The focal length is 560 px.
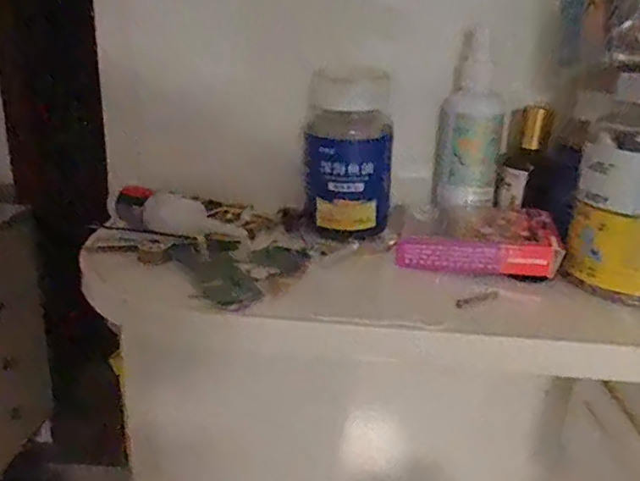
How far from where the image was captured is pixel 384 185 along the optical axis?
378 mm

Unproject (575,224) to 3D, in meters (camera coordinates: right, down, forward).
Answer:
(0.147, -0.009, 0.323)

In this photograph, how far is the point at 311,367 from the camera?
1.834ft

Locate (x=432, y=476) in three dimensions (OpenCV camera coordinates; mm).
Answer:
(122, 255, 605)

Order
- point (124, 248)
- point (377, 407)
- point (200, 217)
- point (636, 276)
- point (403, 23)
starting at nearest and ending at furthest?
1. point (636, 276)
2. point (124, 248)
3. point (200, 217)
4. point (377, 407)
5. point (403, 23)

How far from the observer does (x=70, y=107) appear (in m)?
0.259

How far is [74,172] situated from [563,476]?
0.542 m

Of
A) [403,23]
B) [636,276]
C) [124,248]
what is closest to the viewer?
[636,276]

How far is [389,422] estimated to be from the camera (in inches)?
23.44

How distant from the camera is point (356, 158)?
359mm

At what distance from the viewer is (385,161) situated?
36.9 centimetres

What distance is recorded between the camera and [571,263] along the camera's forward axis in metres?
0.321

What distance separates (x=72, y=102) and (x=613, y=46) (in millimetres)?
276

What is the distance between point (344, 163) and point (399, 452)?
0.377m

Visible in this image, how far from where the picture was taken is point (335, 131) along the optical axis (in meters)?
0.354

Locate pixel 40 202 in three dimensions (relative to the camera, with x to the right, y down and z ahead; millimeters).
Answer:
(-177, -24, 353)

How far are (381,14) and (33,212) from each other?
455mm

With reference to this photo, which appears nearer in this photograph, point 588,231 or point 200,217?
point 588,231

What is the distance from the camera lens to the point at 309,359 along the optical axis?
1.818ft

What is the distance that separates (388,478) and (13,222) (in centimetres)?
45.8

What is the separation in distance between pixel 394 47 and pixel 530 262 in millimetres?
420

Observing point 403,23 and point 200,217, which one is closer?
point 200,217
